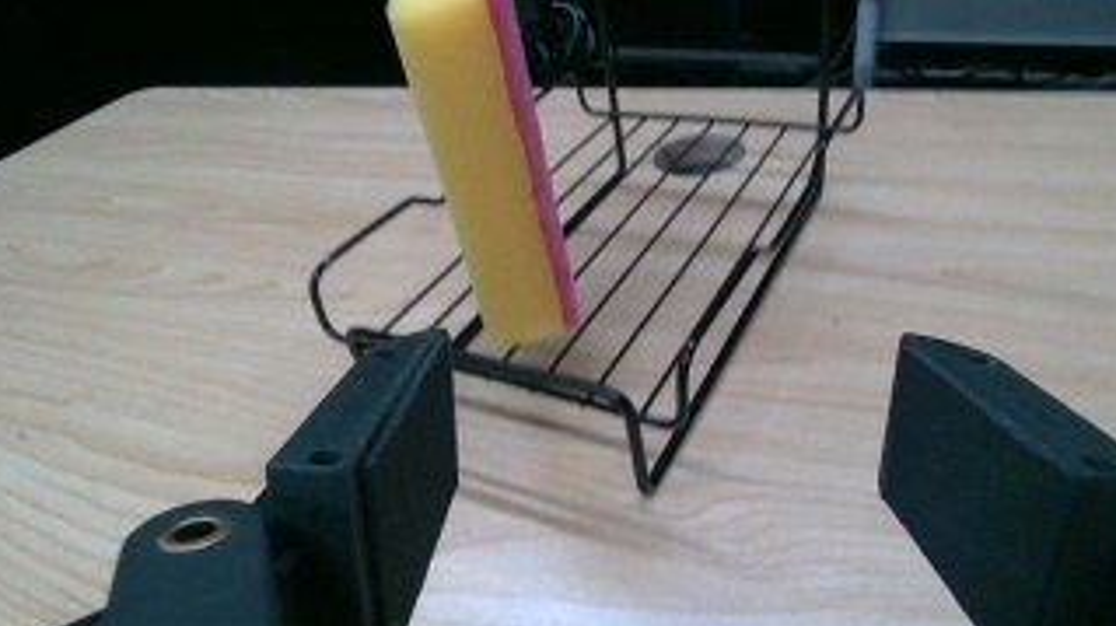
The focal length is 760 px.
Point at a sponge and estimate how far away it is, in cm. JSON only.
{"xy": [453, 8], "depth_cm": 18.4}
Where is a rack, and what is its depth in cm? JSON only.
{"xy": [687, 190], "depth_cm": 38.0}
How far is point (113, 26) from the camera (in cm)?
121.9
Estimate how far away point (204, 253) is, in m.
0.415
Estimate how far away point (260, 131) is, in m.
0.547
